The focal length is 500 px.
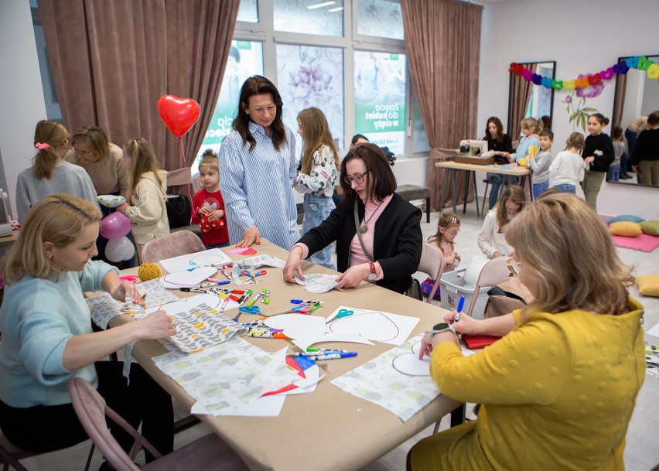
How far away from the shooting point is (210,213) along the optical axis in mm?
3213

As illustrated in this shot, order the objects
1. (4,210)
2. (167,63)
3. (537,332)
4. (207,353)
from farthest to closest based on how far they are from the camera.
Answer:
1. (167,63)
2. (4,210)
3. (207,353)
4. (537,332)

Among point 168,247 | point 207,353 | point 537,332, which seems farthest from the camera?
point 168,247

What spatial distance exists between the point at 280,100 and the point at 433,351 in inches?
68.0

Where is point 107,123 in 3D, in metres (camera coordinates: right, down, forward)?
(-1.81, -0.92, 4.06)

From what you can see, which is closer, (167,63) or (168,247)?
(168,247)

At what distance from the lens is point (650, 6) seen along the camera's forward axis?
5.44 metres

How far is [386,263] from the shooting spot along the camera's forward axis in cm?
193

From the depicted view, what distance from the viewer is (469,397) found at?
1.06m

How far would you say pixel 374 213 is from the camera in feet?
7.07

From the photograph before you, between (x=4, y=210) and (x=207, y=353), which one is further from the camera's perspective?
(x=4, y=210)

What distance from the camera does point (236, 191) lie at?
2543 millimetres

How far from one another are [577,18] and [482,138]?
1859 mm

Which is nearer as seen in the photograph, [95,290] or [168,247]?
[95,290]

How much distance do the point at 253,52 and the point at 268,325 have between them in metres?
4.14

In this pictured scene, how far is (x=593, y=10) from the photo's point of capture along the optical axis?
19.3 ft

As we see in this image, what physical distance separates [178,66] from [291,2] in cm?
155

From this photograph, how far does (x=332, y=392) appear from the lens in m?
1.21

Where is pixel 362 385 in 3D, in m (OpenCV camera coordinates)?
(0.08, 0.37, 1.23)

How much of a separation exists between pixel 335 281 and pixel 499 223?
1753mm

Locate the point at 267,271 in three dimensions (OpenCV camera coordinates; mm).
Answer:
(-264, 151, 2104)

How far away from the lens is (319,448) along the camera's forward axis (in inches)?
39.8

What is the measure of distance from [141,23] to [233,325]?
3464 millimetres
